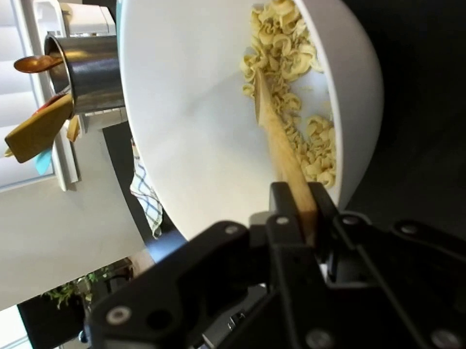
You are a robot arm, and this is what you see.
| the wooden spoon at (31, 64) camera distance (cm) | 62 |
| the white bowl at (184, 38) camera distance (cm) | 39 |
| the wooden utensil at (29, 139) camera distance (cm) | 54 |
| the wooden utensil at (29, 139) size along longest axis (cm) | 12 |
